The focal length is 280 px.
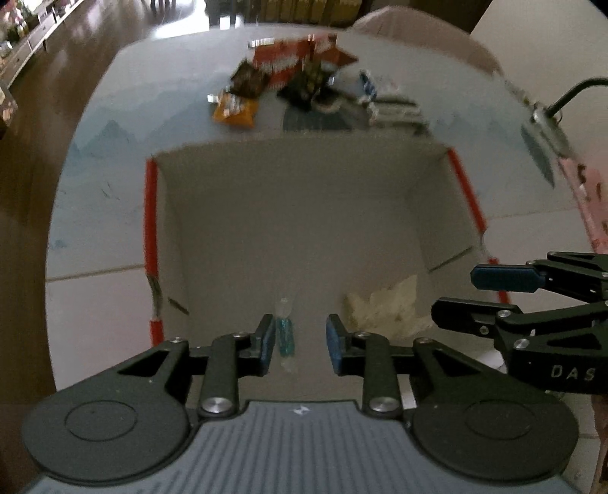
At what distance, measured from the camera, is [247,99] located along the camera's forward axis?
0.34m

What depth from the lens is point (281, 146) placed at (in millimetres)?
215

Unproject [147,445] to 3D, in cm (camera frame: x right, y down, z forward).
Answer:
(-3.1, 3.8, 4.1)

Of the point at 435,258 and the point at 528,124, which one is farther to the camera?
the point at 528,124

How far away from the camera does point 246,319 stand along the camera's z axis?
0.26 m

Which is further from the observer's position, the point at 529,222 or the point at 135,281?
the point at 529,222

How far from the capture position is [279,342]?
0.841ft

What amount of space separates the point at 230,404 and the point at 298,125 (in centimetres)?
35.6

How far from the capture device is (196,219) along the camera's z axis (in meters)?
0.28

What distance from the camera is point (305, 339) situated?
0.869 feet

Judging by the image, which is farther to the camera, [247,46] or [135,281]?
[247,46]

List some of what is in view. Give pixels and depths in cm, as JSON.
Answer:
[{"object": "pale table", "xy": [113, 227], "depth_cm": 26.4}, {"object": "open cardboard box", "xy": [296, 212], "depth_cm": 29.8}, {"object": "blue candy", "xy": [285, 336], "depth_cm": 25.7}]

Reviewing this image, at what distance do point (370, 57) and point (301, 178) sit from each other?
0.39 meters

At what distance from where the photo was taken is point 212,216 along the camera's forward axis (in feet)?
0.92

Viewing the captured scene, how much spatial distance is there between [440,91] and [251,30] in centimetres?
39.6

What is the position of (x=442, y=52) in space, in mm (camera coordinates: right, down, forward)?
(430, -610, 627)

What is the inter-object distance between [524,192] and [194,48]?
667 mm

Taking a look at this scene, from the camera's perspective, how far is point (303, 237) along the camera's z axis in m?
0.29
